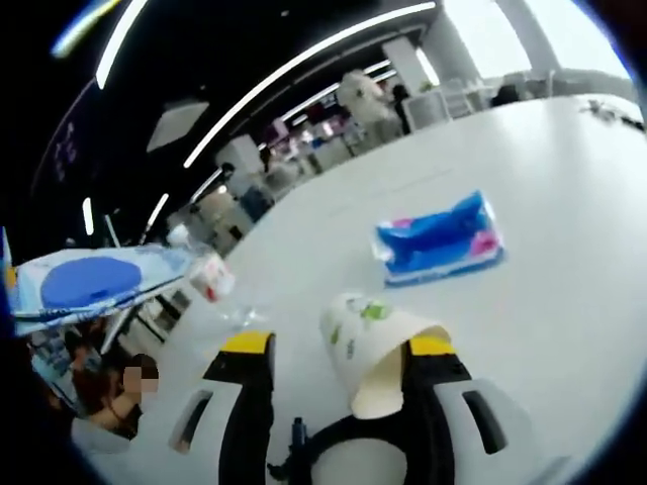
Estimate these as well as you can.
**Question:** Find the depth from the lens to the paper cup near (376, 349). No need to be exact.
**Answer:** 0.1 m

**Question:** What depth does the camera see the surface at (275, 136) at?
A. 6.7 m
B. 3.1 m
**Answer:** B

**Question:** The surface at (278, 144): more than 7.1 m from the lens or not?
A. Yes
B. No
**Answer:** B

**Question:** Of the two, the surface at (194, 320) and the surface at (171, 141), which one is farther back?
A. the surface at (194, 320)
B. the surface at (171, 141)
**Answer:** B

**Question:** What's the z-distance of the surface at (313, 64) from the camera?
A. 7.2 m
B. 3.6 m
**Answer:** B

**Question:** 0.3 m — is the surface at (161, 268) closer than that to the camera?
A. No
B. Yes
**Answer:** B

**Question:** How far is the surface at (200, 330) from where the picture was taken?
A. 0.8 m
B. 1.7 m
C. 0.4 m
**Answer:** C

